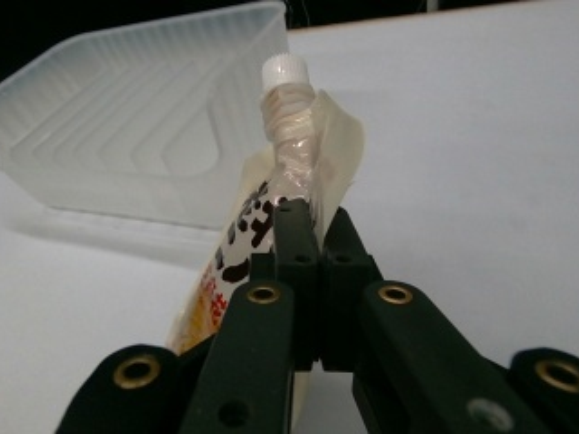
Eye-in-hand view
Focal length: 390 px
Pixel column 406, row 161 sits 262 millimeters from the camera.
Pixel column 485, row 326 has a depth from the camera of 175 millimeters.
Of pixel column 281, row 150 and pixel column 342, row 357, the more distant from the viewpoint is pixel column 281, row 150.
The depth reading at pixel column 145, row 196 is 254 millimeters.
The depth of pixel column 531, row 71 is 299 millimeters.
